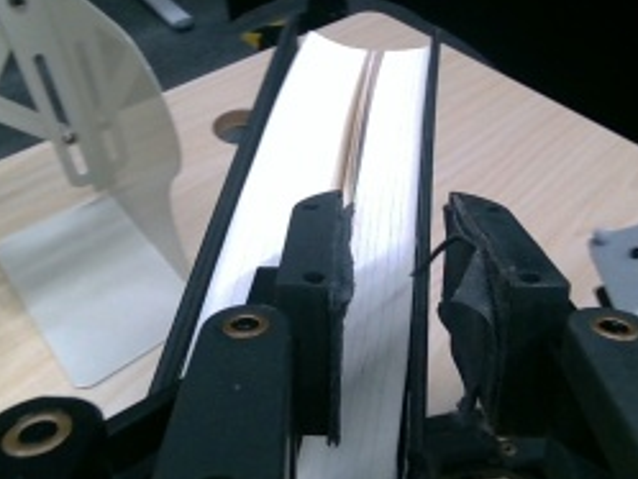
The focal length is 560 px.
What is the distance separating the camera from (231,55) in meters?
1.660

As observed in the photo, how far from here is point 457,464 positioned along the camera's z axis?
0.231 metres

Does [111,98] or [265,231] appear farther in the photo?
[111,98]

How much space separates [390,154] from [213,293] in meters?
0.069

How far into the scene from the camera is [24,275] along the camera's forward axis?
0.362 metres

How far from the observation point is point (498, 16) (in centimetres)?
113.6

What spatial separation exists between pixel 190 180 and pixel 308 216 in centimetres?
34.7

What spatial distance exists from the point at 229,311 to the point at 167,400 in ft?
0.043

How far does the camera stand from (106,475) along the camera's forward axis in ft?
0.206

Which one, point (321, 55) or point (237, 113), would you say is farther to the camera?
point (237, 113)

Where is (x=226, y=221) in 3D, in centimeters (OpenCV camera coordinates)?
(-1.8, -0.4, 11.2)

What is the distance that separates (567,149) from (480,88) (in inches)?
4.16

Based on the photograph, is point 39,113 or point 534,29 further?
point 534,29

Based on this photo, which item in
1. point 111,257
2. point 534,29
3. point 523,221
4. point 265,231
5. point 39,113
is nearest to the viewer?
point 265,231

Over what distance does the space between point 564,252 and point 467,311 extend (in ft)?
1.119

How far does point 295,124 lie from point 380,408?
0.250 feet

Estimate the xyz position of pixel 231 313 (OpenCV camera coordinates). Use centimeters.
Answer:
(-1.1, 1.0, 7.3)

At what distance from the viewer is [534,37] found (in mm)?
1056

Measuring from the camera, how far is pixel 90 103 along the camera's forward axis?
32.3 cm

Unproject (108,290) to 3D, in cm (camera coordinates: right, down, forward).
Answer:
(-13.0, 3.2, 35.5)

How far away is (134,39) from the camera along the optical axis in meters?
1.704

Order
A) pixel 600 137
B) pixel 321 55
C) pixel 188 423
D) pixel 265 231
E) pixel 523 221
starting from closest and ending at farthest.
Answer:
pixel 188 423, pixel 265 231, pixel 321 55, pixel 523 221, pixel 600 137

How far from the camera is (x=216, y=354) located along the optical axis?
2.61 inches
